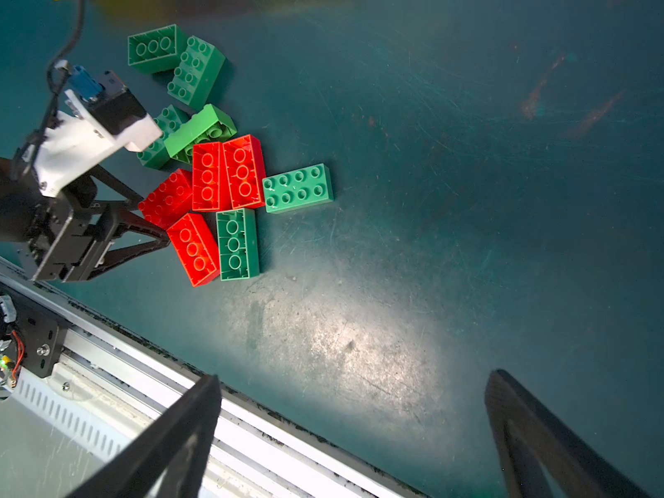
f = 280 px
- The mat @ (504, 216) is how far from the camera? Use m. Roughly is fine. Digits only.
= 0.23
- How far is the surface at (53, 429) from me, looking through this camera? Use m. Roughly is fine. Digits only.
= 0.36
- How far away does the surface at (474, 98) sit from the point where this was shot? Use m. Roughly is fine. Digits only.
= 0.24
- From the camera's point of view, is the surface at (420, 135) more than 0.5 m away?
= no
